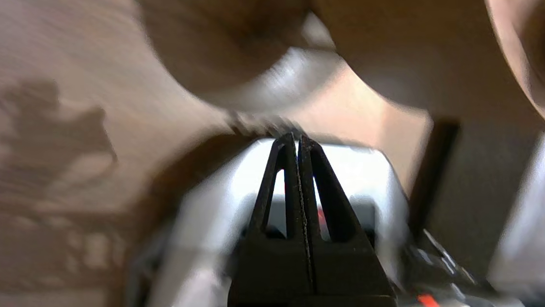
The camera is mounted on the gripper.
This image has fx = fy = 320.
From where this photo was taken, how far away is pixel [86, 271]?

Approximately 0.689 m.

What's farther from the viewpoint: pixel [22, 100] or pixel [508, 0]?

Probably pixel [22, 100].

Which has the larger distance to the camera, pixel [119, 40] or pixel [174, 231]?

I think pixel [119, 40].

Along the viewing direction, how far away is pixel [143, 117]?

About 0.673 m from the camera.

